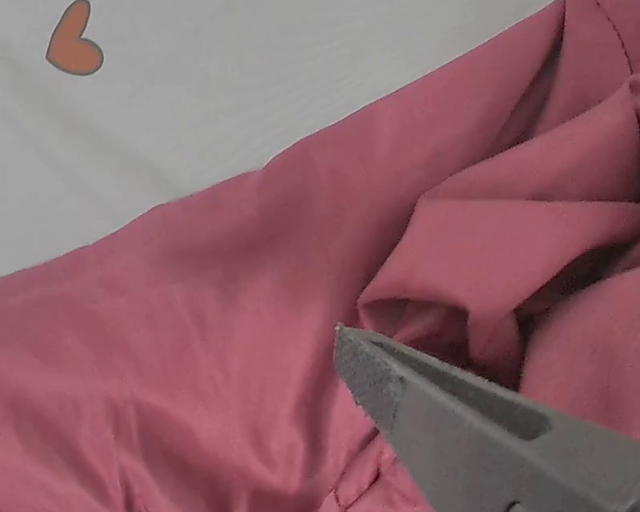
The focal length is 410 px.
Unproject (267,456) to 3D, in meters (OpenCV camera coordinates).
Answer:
(-0.016, 0.079, 0.164)

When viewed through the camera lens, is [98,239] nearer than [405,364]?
No

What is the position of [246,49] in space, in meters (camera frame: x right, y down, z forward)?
(-0.026, -0.084, 0.156)

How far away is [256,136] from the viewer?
0.524 ft

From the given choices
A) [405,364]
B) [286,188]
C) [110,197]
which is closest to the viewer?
[405,364]

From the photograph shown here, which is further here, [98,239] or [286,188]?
[98,239]

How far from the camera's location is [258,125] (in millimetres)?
159

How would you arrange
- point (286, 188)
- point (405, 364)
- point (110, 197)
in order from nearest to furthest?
1. point (405, 364)
2. point (286, 188)
3. point (110, 197)

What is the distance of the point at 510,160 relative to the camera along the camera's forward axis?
0.125 metres

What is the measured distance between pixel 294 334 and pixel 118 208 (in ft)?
0.297

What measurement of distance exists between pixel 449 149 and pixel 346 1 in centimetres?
7.5

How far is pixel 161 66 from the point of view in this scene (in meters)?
0.158

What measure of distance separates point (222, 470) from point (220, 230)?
0.098 metres

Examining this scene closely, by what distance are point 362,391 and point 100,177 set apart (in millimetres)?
139

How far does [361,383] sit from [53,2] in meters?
0.221

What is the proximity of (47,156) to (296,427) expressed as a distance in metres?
0.163

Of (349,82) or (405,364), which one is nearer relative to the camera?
(405,364)

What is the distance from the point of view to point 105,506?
0.560 ft

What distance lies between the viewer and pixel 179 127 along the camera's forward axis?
0.161m

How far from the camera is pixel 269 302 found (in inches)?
5.91

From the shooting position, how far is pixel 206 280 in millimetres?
149

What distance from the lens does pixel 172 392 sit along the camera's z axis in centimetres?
16.0

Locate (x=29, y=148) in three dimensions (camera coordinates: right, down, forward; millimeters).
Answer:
(-141, -48, 165)
